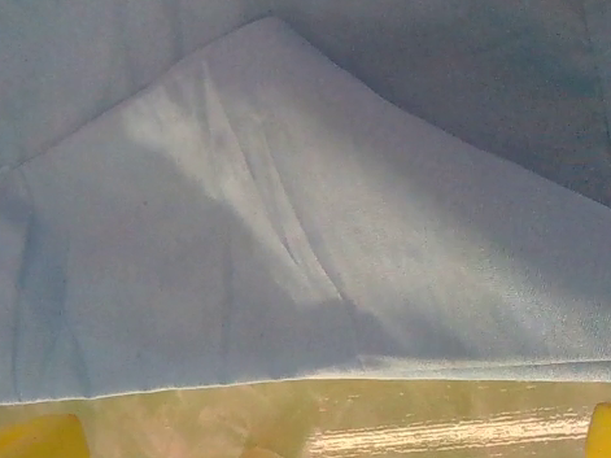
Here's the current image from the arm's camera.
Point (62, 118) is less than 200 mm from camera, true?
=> no
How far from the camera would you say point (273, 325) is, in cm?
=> I'd say 23.8 cm.
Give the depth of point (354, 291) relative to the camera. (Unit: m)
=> It's about 0.216 m away.
